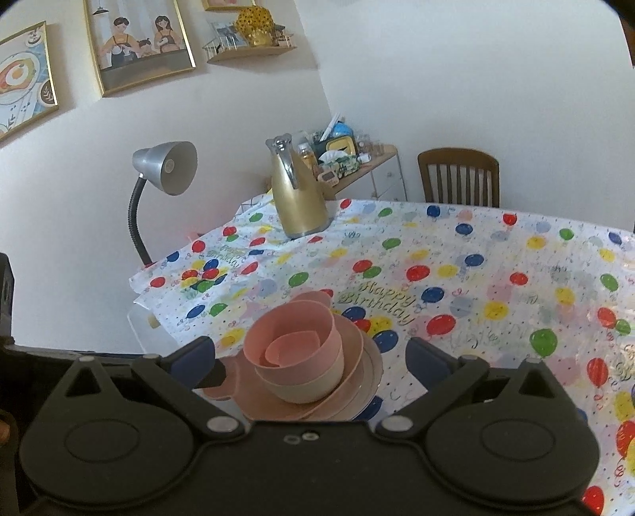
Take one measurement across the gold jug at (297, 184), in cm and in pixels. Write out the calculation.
True size ≈ 12.3 cm
Endpoints: (272, 192), (314, 179)
Size in pixels = √((314 - 272)² + (192 - 179)²) = 44 px
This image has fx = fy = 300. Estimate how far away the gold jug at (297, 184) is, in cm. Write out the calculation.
Distance from the camera = focal length · true size / size in pixels = 300 · 12.3 / 44 = 83.9 cm
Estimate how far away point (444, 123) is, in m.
1.173
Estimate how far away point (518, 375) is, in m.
0.066
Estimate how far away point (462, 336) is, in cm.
38.8
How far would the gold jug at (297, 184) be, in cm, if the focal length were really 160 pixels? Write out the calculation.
Distance from the camera = focal length · true size / size in pixels = 160 · 12.3 / 44 = 44.7 cm
